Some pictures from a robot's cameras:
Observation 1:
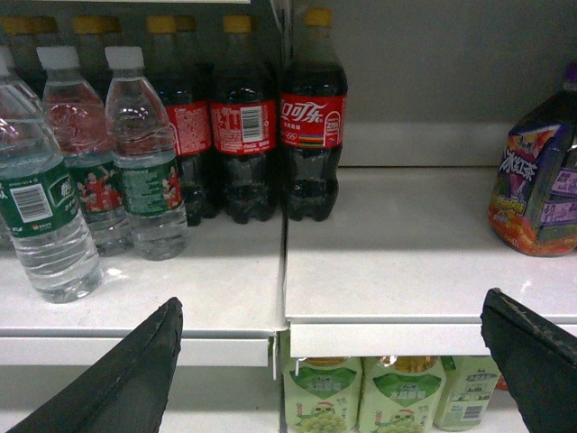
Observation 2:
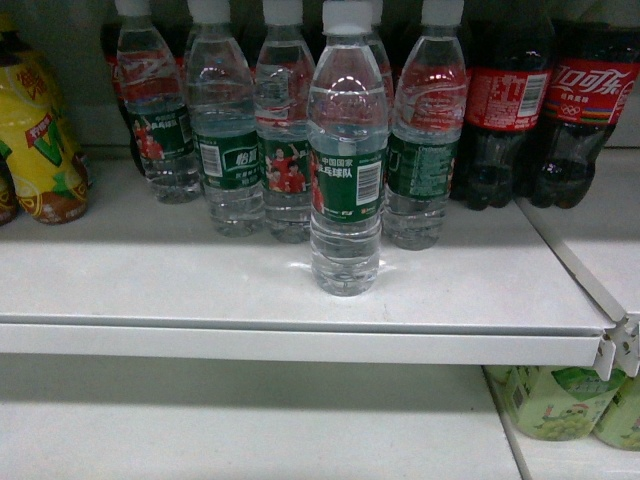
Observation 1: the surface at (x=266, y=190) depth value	47.0 centimeters
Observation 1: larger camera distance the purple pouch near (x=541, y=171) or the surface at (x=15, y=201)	The purple pouch near (x=541, y=171)
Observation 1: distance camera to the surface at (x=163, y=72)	39.6 centimeters
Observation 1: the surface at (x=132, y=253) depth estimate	42.4 centimeters
